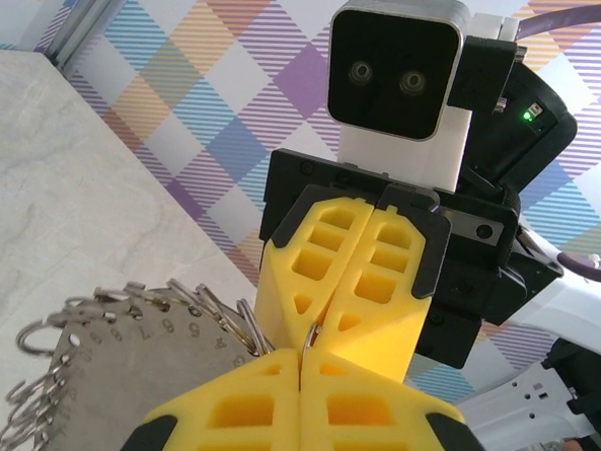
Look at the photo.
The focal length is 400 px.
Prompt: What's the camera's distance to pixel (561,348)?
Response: Depth: 16.2 inches.

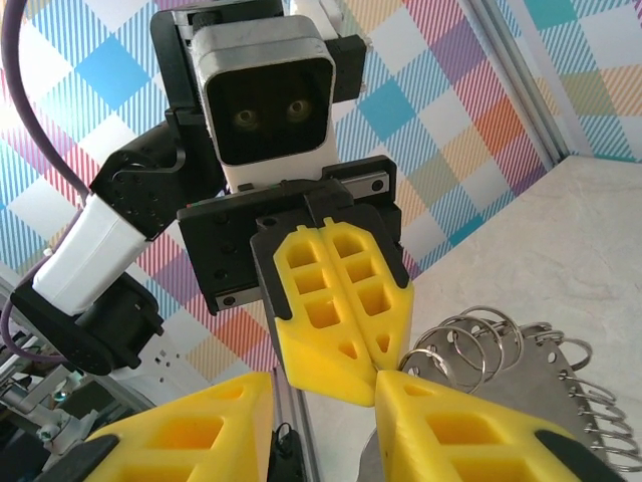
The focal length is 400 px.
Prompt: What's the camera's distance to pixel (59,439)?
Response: Depth: 48.8 inches.

